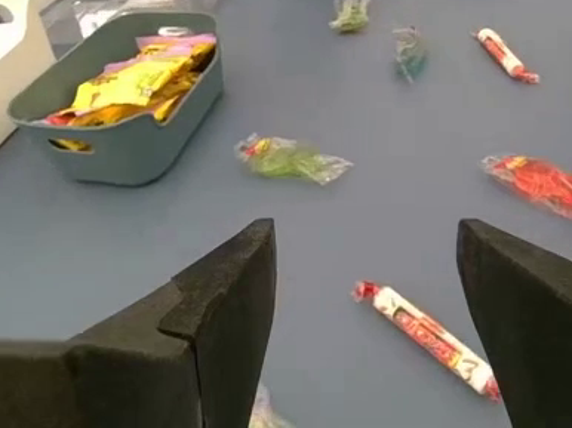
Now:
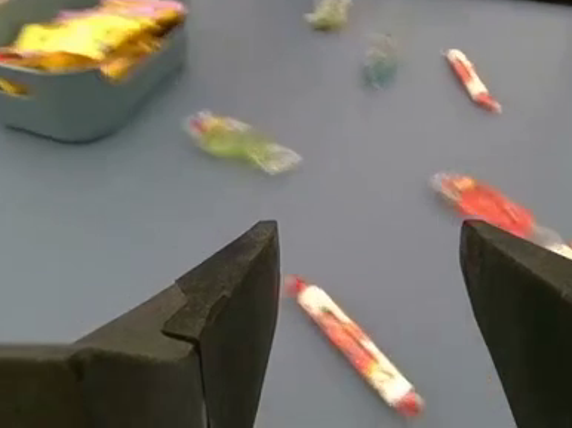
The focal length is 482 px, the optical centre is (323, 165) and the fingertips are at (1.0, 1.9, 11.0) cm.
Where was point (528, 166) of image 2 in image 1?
out of view
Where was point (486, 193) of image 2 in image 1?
[541, 168]
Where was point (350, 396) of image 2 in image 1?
[436, 386]
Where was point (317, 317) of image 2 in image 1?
[392, 316]
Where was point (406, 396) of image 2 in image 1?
[489, 382]
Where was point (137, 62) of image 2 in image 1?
[180, 100]
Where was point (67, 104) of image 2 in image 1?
[126, 152]
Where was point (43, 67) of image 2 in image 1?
[99, 122]
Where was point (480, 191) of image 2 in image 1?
[534, 168]
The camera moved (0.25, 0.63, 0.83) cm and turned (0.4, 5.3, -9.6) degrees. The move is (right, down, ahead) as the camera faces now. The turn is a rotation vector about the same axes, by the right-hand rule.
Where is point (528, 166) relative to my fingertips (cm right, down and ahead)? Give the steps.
In image 1: out of view, so can't triangulate
Estimated depth ≈ 32.5 cm
Right of the camera = (x - centre x) × depth / focal length = (528 - 323) × 32.5 / 482 = 13.8 cm
Down from the camera = (y - centre y) × depth / focal length = (166 - 165) × 32.5 / 482 = 0.1 cm
From the fingertips = (right, down, depth) - fingertips = (13.8, 0.1, 32.5) - (1.0, 1.9, 11.0) = (12.8, -1.8, 21.5) cm
Between the fingers? no
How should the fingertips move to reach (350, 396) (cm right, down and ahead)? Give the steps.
In image 1: (436, 386)
Lens distortion: small
With the camera's turn undone = (436, 386) rotated by (-0.4, -5.3, 9.6) degrees = (352, 399)
Parallax in y = 399 - 396 = 3 px, too small to triangulate
Estimated depth ≈ 20.0 cm
Right of the camera = (x - centre x) × depth / focal length = (350 - 323) × 20.0 / 482 = 1.1 cm
Down from the camera = (y - centre y) × depth / focal length = (396 - 165) × 20.0 / 482 = 9.6 cm
From the fingertips = (right, down, depth) - fingertips = (1.1, 9.6, 20.0) - (1.0, 1.9, 11.0) = (0.1, 7.7, 9.0) cm
Between the fingers? no
